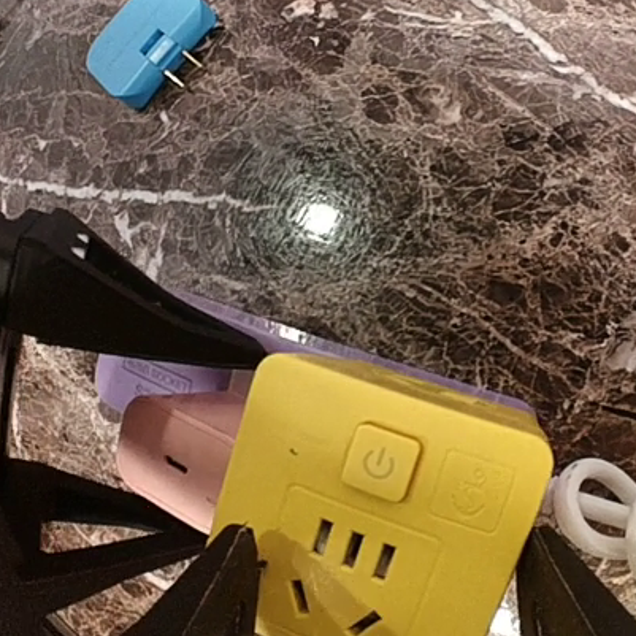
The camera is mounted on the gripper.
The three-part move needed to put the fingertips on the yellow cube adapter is 0 mm to the left, 14 mm up and 4 mm forward.
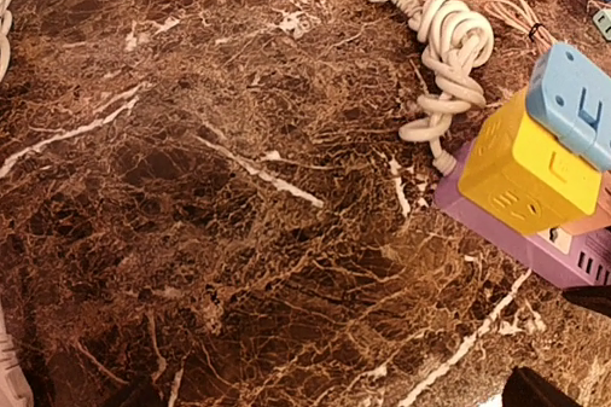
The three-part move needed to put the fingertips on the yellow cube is 98 mm to the right, 9 mm up and 120 mm forward.
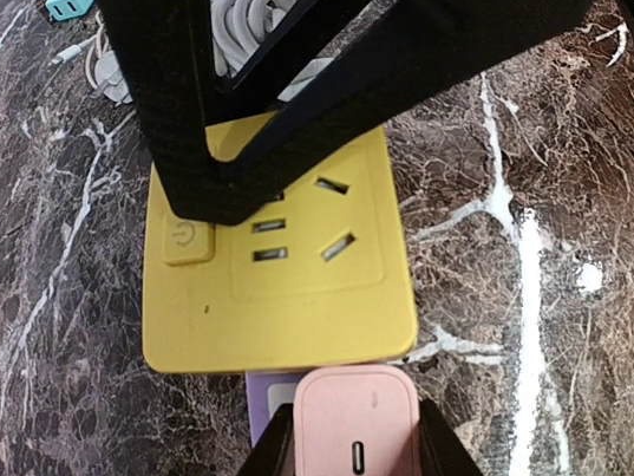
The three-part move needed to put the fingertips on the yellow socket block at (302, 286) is 11 mm to the left, 41 mm up and 1 mm forward.
